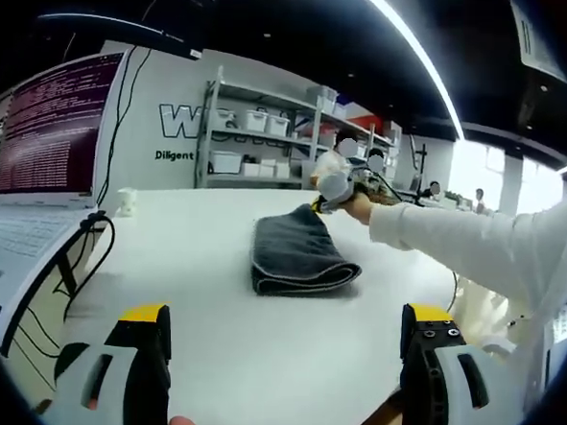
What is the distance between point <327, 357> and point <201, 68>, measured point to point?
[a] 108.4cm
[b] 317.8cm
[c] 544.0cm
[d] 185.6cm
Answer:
b
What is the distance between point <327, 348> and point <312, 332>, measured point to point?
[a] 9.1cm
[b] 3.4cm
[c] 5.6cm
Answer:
b
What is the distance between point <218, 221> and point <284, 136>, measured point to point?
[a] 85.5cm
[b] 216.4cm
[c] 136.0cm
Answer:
b
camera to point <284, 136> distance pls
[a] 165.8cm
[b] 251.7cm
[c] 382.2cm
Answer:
b
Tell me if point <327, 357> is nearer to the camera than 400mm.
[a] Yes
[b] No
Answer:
a
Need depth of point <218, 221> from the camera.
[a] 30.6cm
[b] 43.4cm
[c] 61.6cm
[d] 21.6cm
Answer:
c
